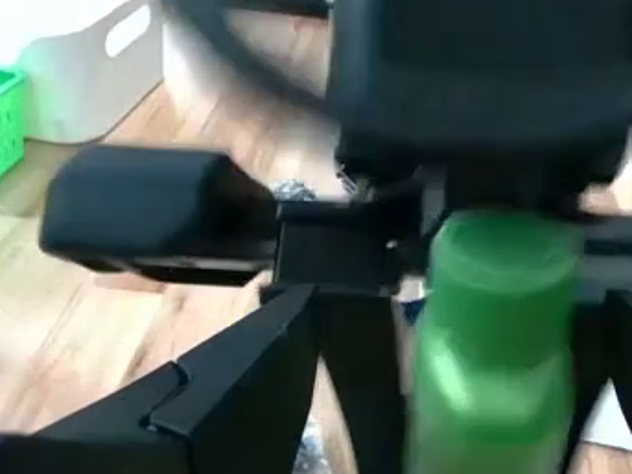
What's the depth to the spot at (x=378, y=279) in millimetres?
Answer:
approx. 126 mm
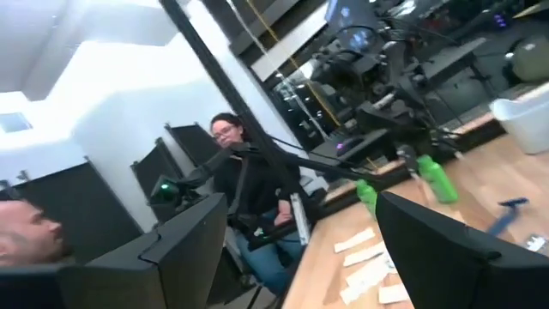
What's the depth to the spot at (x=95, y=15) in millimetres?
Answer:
approx. 2673 mm
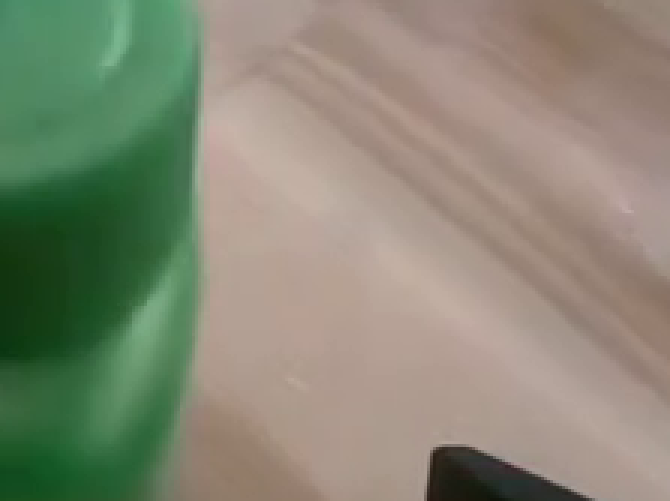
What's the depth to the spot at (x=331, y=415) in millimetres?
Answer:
approx. 152 mm
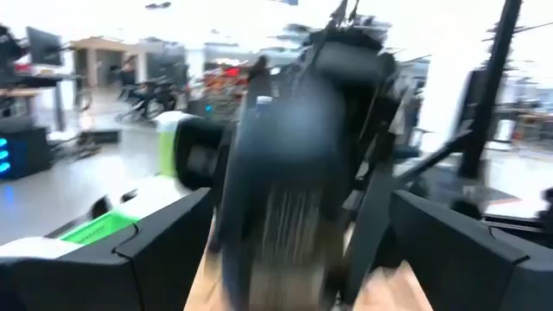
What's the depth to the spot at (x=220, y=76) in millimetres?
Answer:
approx. 4380 mm
